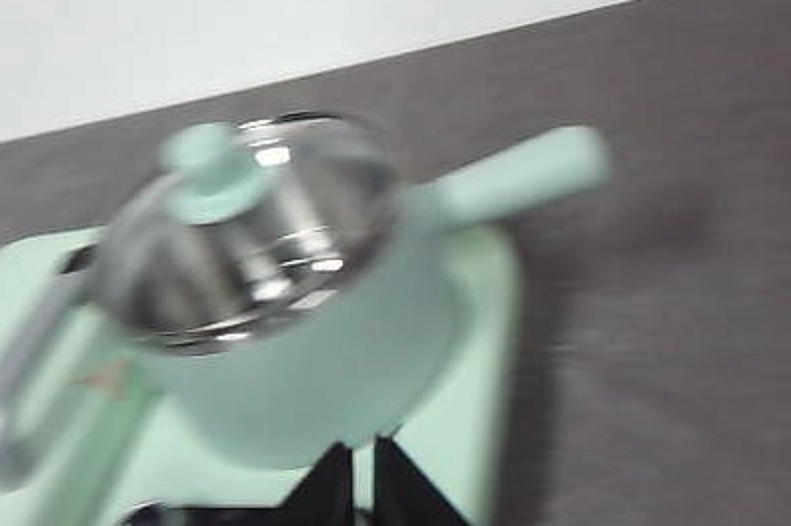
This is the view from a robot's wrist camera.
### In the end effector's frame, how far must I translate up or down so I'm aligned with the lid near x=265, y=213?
54 mm down

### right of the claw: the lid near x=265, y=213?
Nope

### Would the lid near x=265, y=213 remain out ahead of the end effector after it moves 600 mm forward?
Nope

